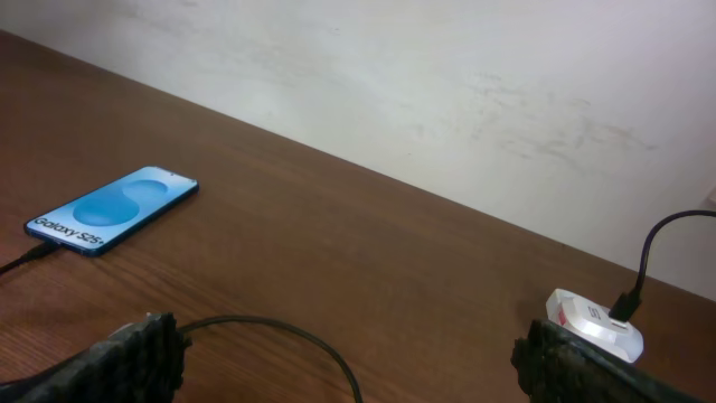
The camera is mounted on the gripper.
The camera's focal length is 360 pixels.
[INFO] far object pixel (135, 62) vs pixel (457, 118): pixel (135, 62)
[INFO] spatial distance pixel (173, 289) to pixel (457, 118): 45.8 centimeters
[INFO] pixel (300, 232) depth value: 43.2 centimeters
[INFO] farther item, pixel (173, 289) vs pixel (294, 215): pixel (294, 215)
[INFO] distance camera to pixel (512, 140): 55.7 centimeters
